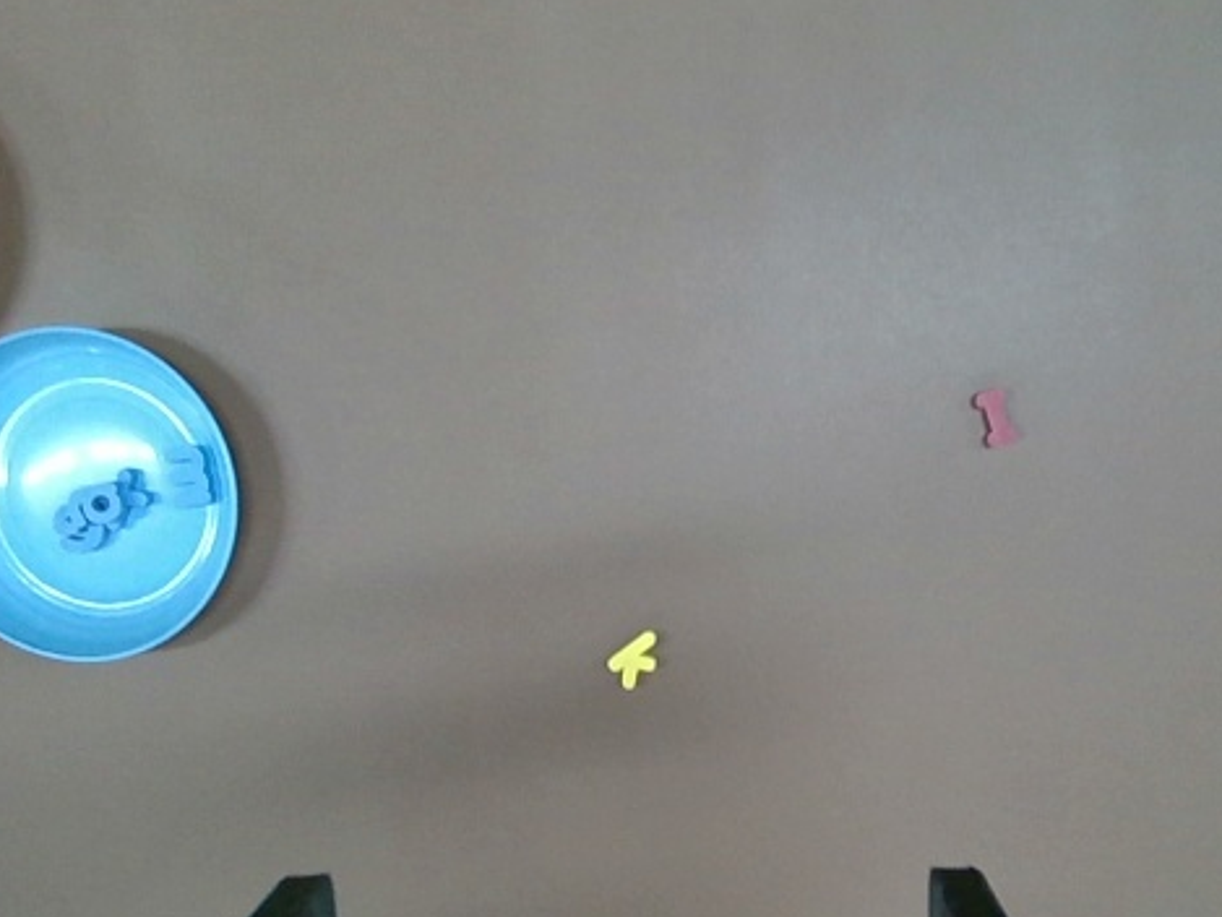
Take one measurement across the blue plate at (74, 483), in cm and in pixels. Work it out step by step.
True size ≈ 19.6 cm
Edge pixels: (74, 329), (74, 660)
Size in the image = 660 - 329 = 331 px
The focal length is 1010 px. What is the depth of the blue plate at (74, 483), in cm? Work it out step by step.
Depth = focal length · true size / size in the image = 1010 · 19.6 / 331 = 59.8 cm
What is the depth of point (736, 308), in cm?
57.4
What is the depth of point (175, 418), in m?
0.595
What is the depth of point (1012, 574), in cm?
58.5
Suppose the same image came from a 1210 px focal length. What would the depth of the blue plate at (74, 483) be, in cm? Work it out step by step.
Depth = focal length · true size / size in the image = 1210 · 19.6 / 331 = 71.6 cm
